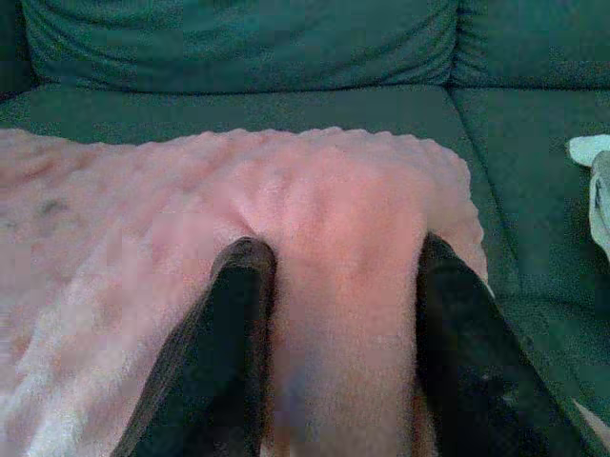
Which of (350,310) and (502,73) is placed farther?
(502,73)

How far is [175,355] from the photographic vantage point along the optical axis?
6.2cm

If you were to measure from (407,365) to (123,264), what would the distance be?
0.081 m

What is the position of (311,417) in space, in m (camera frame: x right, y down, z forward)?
(0.001, 0.033, 0.065)

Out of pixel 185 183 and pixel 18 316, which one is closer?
pixel 18 316

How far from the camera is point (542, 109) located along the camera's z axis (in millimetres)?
389

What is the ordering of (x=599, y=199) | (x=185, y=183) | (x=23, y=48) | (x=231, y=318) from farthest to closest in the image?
(x=23, y=48)
(x=599, y=199)
(x=185, y=183)
(x=231, y=318)

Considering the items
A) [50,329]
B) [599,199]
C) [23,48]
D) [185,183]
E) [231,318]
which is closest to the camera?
[231,318]

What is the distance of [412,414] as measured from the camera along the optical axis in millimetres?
67

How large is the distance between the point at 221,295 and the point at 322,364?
0.073 feet

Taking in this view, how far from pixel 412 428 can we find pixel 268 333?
3.1cm

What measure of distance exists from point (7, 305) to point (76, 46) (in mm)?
406

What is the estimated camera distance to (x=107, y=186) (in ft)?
0.542

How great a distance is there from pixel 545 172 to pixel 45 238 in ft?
1.165

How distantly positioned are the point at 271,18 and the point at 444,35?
190 mm

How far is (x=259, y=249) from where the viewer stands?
0.085 meters

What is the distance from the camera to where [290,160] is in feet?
0.377

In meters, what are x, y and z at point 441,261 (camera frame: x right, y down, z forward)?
(0.026, 0.007, 0.073)

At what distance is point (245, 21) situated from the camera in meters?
0.381

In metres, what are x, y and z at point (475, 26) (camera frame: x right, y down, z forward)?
(0.186, -0.218, 0.416)

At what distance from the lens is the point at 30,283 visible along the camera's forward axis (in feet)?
0.377

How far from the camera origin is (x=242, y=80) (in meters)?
0.413

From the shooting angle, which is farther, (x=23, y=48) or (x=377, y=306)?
(x=23, y=48)
